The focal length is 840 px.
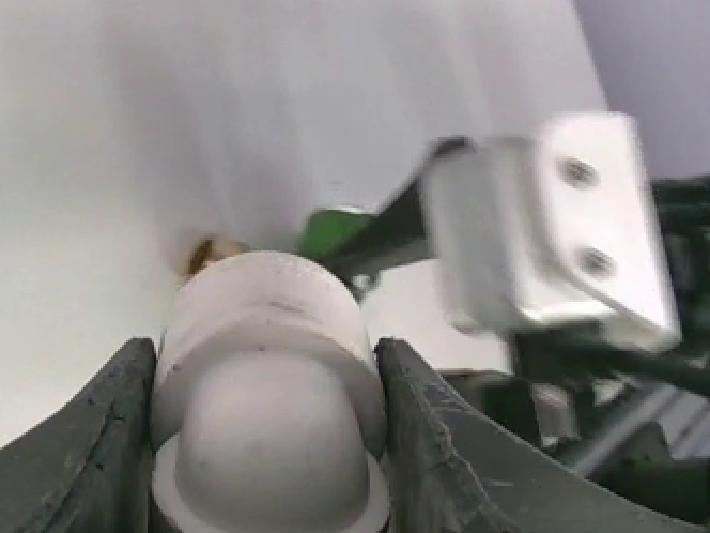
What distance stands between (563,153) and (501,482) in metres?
0.109

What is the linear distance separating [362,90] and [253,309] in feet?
1.119

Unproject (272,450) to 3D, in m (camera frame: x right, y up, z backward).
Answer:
(-0.010, -0.022, -0.102)

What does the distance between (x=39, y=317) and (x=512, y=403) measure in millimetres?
147

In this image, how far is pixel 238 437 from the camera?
0.335 ft

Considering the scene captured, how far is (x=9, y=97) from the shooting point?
0.269m

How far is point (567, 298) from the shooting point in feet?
0.585

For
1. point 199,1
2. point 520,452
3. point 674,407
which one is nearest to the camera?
point 520,452

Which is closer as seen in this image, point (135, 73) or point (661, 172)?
point (135, 73)

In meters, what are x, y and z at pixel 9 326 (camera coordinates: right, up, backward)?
(-0.107, -0.019, -0.249)

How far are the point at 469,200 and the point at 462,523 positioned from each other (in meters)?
0.113

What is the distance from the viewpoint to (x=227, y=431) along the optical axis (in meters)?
0.103

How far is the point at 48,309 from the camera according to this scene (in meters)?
0.262

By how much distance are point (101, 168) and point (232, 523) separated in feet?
0.717

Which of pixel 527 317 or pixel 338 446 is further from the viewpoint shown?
pixel 527 317

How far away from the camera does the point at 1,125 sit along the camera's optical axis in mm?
263

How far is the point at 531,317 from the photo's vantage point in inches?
6.98

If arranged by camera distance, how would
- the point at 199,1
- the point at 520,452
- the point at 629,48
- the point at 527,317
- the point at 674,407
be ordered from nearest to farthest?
the point at 520,452
the point at 527,317
the point at 199,1
the point at 674,407
the point at 629,48

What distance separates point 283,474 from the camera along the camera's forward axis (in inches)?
3.96

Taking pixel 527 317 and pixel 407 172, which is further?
pixel 407 172

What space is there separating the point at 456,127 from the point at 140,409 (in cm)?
42.2

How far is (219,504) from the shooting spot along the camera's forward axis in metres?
0.099

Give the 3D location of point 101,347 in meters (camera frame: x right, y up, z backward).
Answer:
(-0.085, -0.027, -0.275)
